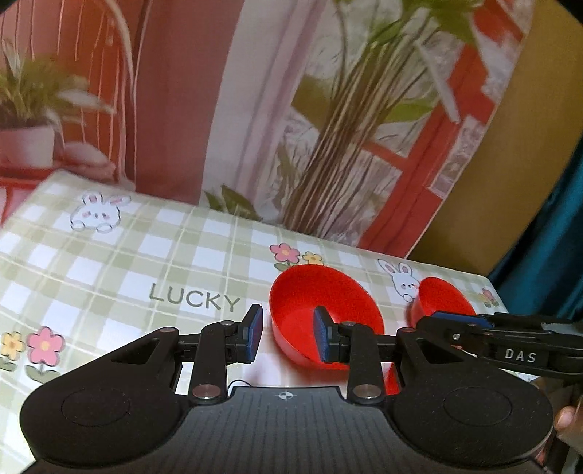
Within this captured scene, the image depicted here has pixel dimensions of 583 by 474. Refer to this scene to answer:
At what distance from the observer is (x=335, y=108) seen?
0.315 metres

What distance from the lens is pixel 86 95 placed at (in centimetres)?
24.9

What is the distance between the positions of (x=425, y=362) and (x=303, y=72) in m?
0.323

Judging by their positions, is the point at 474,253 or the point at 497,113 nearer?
the point at 497,113

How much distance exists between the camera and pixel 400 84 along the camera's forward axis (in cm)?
28.4

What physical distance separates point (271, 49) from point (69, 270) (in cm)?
33.1

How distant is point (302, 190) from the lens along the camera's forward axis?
0.413 meters

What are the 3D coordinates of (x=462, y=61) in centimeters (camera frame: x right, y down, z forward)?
(24.3, -25.5, 25.0)

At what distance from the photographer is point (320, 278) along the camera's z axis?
0.284m

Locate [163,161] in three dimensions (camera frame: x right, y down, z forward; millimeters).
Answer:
(-181, -125, 361)

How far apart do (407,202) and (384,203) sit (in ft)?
0.137

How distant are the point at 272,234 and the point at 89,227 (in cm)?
25.1

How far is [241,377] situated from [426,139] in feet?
1.277

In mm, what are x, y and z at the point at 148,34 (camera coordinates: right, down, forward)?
(-159, -245, 212)

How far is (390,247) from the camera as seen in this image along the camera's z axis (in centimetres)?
48.1

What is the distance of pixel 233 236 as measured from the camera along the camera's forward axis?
13.90 inches

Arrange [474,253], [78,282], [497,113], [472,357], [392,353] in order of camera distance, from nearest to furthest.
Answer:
[472,357]
[392,353]
[78,282]
[497,113]
[474,253]

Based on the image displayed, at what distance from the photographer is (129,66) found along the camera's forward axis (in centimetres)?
23.7

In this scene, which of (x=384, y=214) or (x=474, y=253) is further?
(x=474, y=253)

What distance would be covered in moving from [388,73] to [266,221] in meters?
0.299

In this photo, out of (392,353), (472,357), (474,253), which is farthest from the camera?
(474,253)

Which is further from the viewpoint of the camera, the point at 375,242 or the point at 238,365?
the point at 375,242

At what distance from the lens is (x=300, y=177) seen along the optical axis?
15.45 inches
